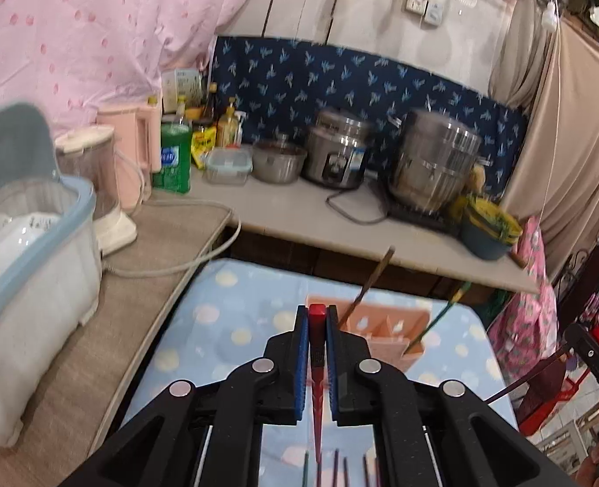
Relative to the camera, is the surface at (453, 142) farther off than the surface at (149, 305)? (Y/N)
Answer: Y
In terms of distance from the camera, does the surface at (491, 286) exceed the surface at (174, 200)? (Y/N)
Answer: Y
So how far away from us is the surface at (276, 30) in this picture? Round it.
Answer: ~94 cm
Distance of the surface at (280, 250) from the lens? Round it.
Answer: ~79 cm
